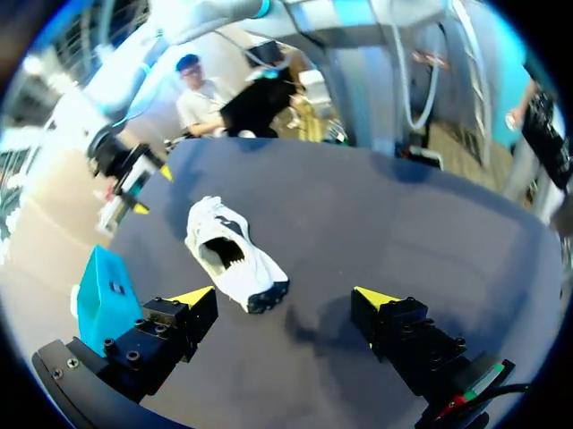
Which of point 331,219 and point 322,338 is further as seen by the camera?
point 331,219

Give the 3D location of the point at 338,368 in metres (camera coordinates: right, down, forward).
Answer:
(0.077, 0.215, 0.200)

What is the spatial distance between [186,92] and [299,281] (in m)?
1.59

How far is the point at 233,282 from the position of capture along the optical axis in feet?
0.76

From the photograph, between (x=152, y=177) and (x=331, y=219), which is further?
(x=152, y=177)

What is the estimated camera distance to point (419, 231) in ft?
0.85

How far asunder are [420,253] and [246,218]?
0.35 meters

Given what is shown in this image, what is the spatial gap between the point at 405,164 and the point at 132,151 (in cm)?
56.8

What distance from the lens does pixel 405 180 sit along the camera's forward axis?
317 mm

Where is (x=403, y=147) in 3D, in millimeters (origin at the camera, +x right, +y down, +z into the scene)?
(558, -335, 722)

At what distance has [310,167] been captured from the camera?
0.42 meters

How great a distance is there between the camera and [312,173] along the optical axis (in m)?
0.41

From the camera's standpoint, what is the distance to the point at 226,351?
0.860 feet

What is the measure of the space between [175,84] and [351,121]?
183.5cm

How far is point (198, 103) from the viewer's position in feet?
3.77

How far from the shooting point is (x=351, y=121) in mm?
640

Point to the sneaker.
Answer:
(235, 255)
